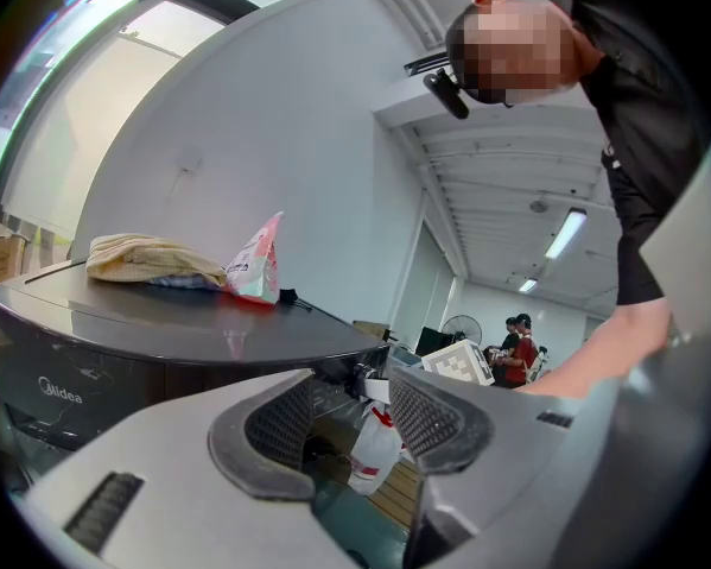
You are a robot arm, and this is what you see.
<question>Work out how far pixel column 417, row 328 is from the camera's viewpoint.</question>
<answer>308 centimeters.</answer>
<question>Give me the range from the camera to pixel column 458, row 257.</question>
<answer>352 centimeters.</answer>
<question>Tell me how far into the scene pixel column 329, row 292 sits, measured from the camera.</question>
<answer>121 centimeters.</answer>
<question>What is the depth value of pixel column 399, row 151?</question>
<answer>147 centimeters.</answer>
